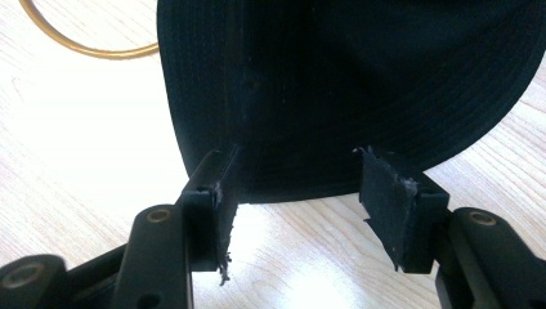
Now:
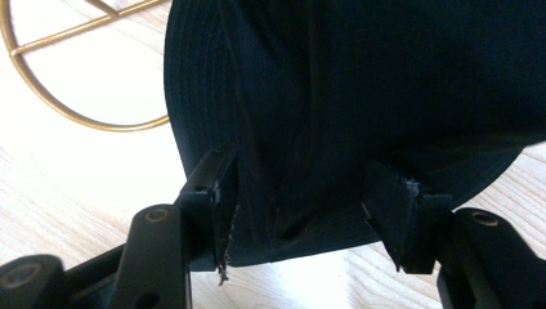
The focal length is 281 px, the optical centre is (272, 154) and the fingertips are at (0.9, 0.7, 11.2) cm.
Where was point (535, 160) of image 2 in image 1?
[536, 110]
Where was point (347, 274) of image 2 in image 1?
[336, 229]
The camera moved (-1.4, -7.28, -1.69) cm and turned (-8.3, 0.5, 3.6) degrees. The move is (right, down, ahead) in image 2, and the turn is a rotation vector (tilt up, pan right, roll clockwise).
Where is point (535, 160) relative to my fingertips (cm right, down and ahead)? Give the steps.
Match in image 1: (536, 110)
Lens distortion: small
Corrected for the turn = (536, 110) rotated by (8.3, -0.5, -3.6) degrees = (537, 50)
Parallax in y = 50 - 160 = -110 px
Pixels from centre = 50 - 154 = -104 px
Depth = (focal length * move down - pixels from centre * move ahead) / parallax = (281 * (-7.28) - (-104) * (-1.69)) / (-110) = (-2045.68 - 175.76) / (-110) = -2221.44 / (-110) = 20.2 cm
Right of the camera: about 19.1 cm
Down from the camera: about 0.5 cm
From the fingertips = (right, down, depth) - fingertips = (19.1, 0.5, 20.2) - (0.9, 0.7, 11.2) = (18.2, -0.2, 9.0) cm
Would closing now pinch that exact spot? no
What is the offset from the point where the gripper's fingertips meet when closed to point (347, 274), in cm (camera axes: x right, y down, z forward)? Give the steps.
Match in image 1: (336, 229)
Lens distortion: small
Corrected for the turn = (336, 229) rotated by (8.3, -0.5, -3.6) degrees = (335, 183)
Parallax in y = 183 - 274 = -91 px
Pixels from centre = 183 - 154 = 29 px
Depth = (focal length * move down - pixels from centre * move ahead) / parallax = (281 * (-7.28) - 29 * (-1.69)) / (-91) = (-2045.68 - (-49.01)) / (-91) = -1996.67 / (-91) = 21.9 cm
Right of the camera = (x - centre x) * depth / focal length = (347 - 272) * 21.9 / 281 = 5.8 cm
Down from the camera = (y - centre y) * depth / focal length = (274 - 154) * 21.9 / 281 = 9.4 cm
From the fingertips = (right, down, depth) - fingertips = (5.8, 9.4, 21.9) - (0.9, 0.7, 11.2) = (4.9, 8.7, 10.7) cm
Would closing now pinch that exact spot? no
